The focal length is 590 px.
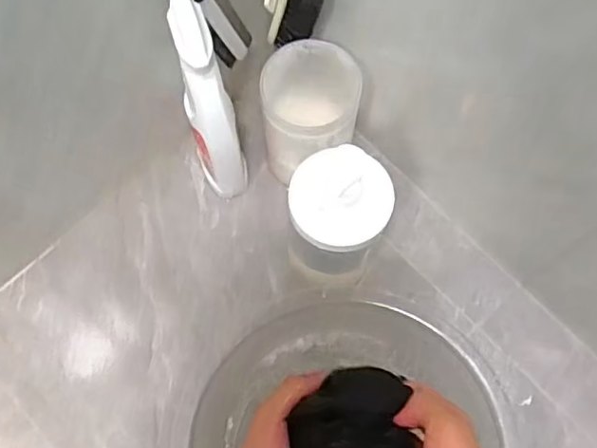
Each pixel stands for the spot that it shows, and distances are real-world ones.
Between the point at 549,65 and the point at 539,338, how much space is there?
0.322 metres

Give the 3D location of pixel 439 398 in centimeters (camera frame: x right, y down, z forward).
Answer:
(10.2, 12.7, 41.9)

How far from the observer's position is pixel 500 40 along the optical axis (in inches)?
18.17

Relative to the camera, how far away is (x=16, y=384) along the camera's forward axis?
0.623 m

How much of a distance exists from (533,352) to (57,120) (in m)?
0.539

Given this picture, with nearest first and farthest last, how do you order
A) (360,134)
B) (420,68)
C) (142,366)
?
1. (420,68)
2. (142,366)
3. (360,134)

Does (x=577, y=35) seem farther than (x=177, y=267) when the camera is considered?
No

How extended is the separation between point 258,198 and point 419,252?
19.6cm

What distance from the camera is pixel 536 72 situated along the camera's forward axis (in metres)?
0.451

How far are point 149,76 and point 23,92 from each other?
138 millimetres

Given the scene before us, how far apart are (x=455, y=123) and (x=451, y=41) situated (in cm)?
9.0

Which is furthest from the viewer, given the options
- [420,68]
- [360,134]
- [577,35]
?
[360,134]

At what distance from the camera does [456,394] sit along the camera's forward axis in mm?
606

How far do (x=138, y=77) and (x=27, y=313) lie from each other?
0.951 feet

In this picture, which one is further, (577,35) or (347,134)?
(347,134)

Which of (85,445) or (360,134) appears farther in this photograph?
(360,134)

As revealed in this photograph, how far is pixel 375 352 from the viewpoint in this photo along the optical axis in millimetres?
623

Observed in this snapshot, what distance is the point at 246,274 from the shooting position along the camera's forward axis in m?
0.675

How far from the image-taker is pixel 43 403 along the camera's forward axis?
2.017 ft

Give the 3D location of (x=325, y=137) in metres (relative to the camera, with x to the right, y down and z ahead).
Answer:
(0.026, -0.084, 0.601)

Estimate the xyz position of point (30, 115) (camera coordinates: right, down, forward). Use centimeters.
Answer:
(-23.3, -9.3, 51.9)

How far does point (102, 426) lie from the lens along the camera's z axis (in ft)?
1.978

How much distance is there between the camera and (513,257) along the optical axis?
64.6 cm
